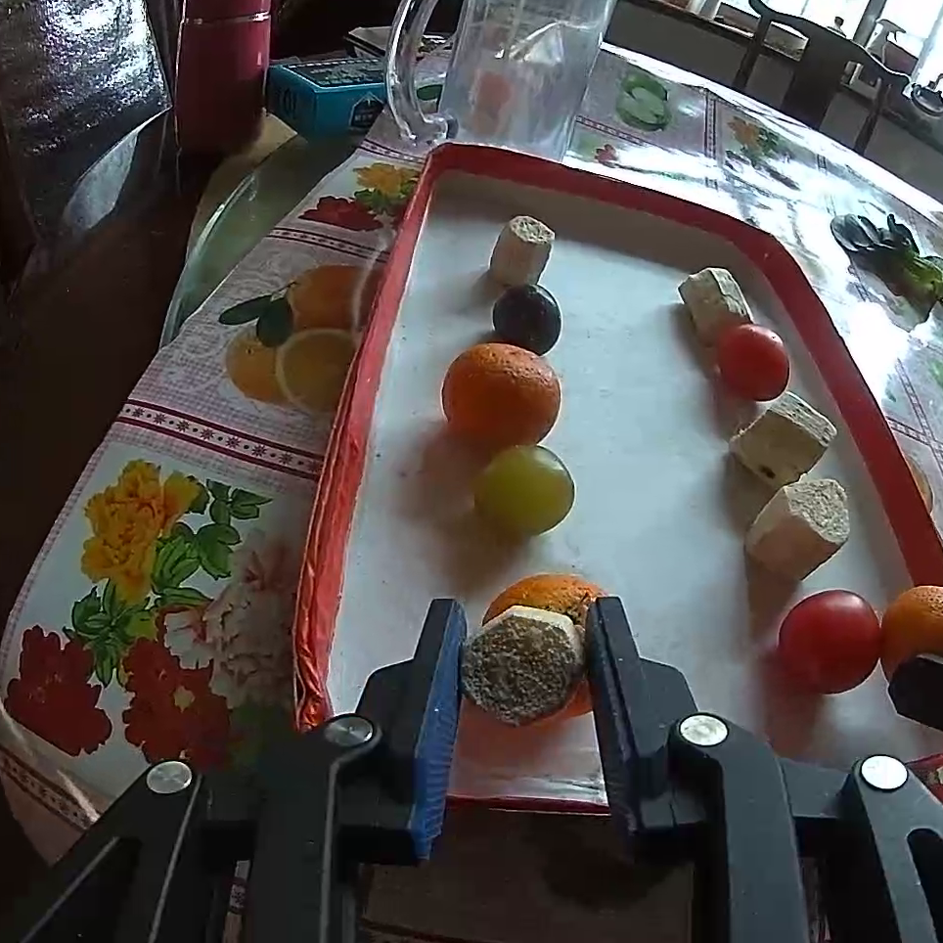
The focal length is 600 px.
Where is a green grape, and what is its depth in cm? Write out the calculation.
Location: (523, 489)
Opposite edges: (493, 526), (558, 457)
Size in the image = √((558 - 493)² + (526 - 457)²) = 95 px
Actual size ≈ 2.6 cm
Depth = focal length · actual size / size in the image = 600 · 2.6 / 95 = 16.4 cm
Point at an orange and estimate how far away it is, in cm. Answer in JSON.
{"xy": [544, 591], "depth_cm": 13.5}
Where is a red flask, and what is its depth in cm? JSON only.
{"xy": [222, 65], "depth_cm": 30.9}
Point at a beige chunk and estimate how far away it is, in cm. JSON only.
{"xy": [523, 664], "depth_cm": 11.2}
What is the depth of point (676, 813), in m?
0.067
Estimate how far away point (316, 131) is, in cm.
32.4
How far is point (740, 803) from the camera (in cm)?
6.3
